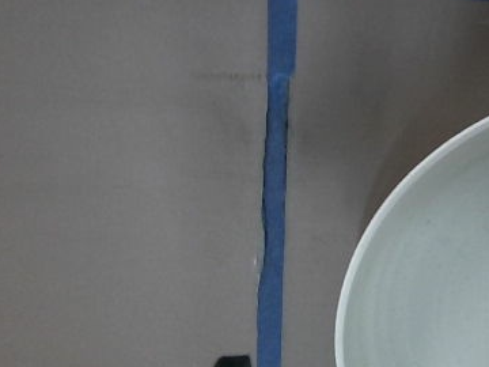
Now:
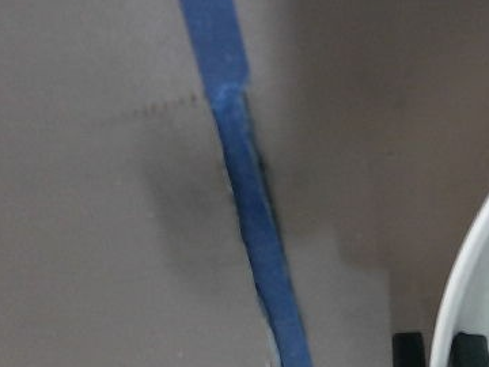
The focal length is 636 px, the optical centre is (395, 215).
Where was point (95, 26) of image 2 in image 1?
[220, 25]
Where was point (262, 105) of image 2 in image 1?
[296, 90]
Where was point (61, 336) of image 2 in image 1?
[138, 200]
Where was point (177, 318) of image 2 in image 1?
[210, 208]
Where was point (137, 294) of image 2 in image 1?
[192, 186]
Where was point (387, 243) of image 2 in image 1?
[348, 194]
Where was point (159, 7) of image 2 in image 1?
[256, 23]
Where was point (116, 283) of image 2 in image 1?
[182, 175]
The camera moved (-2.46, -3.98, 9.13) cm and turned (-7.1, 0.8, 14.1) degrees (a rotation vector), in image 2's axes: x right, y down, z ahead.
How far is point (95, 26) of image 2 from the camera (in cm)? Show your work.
Match in image 1: (220, 25)
Lens distortion: small
Corrected for the turn = (220, 25) rotated by (7.1, -0.8, -14.1) degrees = (150, -12)
Shift in x = 150 - 95 = 55 px
Pixels from centre = 150 - 395 = -245 px
Depth = (focal length * move right - pixels from centre * move ahead) / shift = (636 * (-2.46) - (-245) * 9.13) / 55 = (-1564.56 - (-2236.85)) / 55 = 672.29 / 55 = 12.2 cm
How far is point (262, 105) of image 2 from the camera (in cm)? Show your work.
Match in image 1: (296, 90)
Lens distortion: small
Corrected for the turn = (296, 90) rotated by (7.1, -0.8, -14.1) degrees = (246, 36)
Shift in y = 36 - 105 = -69 px
Pixels from centre = 36 - 215 = -179 px
Depth = (focal length * move down - pixels from centre * move ahead) / shift = (636 * (-3.98) - (-179) * 9.13) / (-69) = (-2531.28 - (-1634.27)) / (-69) = -897.01 / (-69) = 13.0 cm
